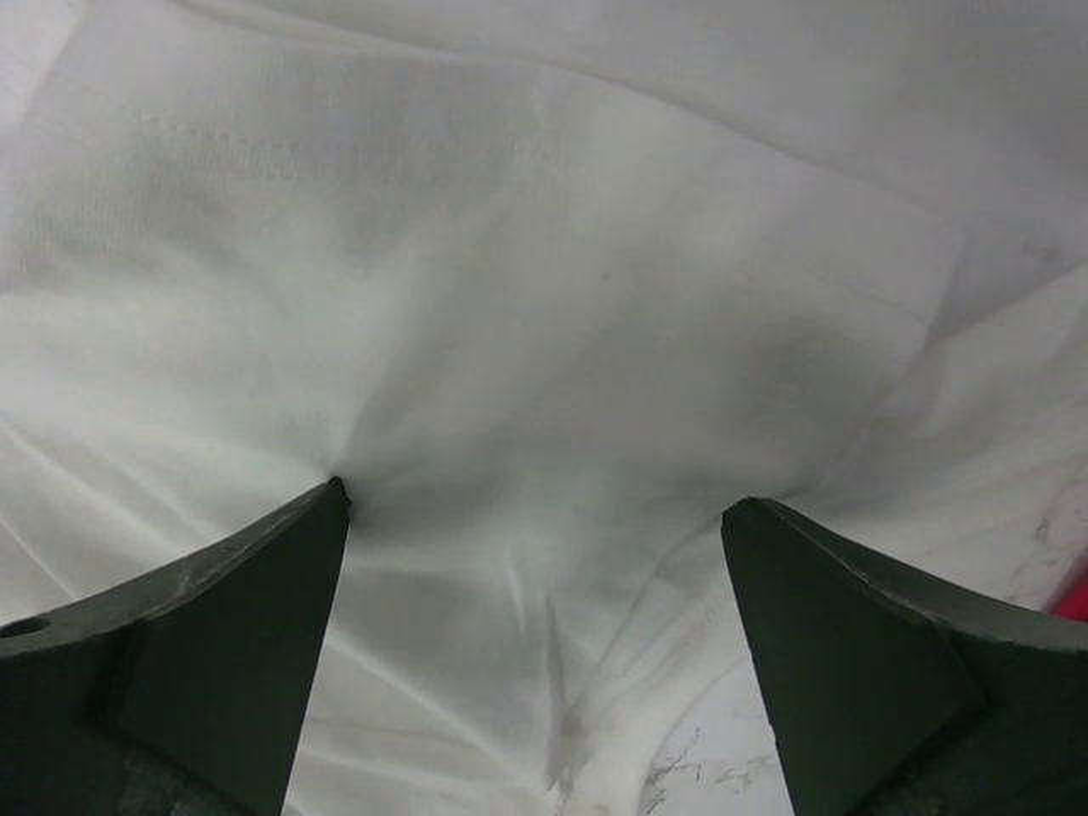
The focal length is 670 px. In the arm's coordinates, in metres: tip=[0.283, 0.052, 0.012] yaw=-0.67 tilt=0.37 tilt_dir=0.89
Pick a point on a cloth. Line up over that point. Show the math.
Cloth: at (572, 276)
Going straight down, the gripper lands at: (532, 498)
Error right in the image ~ 0.009 m
Error up in the image ~ 0.052 m
Image right, in the arm's axes = (cos(yaw), sin(yaw)) = (cos(-0.67), sin(-0.67)) = (0.784, -0.621)
Image up, in the arm's axes = (-sin(yaw), cos(yaw)) = (0.621, 0.784)
Move = error right * image right + error up * image up = 0.009 * (0.784, -0.621) + 0.052 * (0.621, 0.784) = (0.039, 0.035) m
Target = tip + move = (0.283, 0.052) + (0.039, 0.035) = (0.322, 0.087) m
Distance to move = sqrt(0.039**2 + 0.035**2) = 0.052 m
Lined up before the move (within 0.02 m)? 0.052 >= 0.02, so no
